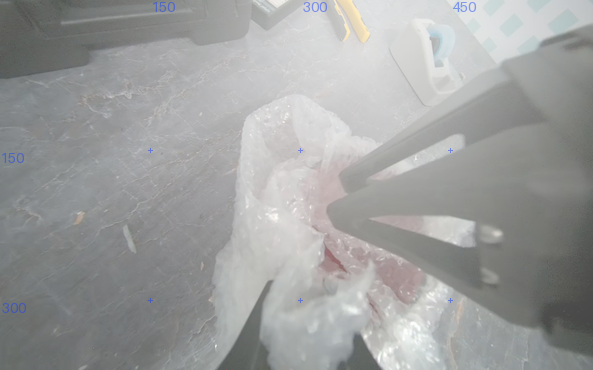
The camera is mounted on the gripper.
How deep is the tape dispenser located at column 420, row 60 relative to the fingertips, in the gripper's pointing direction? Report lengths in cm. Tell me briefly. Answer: Around 29.0cm to go.
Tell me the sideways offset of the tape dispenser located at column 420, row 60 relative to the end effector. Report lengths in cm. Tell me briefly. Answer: Around 18.3cm right.
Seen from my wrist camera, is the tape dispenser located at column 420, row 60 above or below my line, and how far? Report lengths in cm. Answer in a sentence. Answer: Move 9.8cm up.
